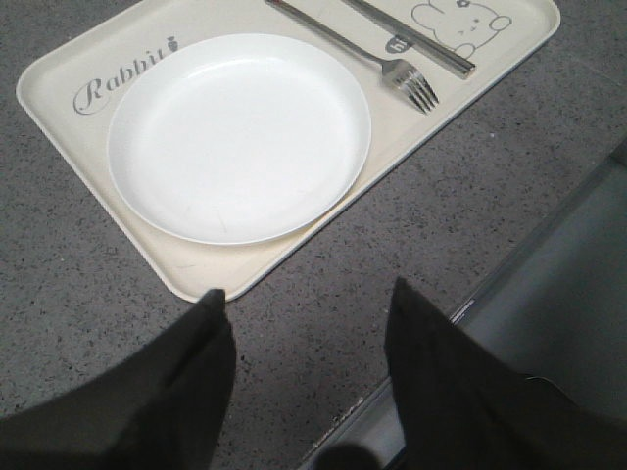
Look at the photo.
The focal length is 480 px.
The width across the plate works out to 0.182 meters.
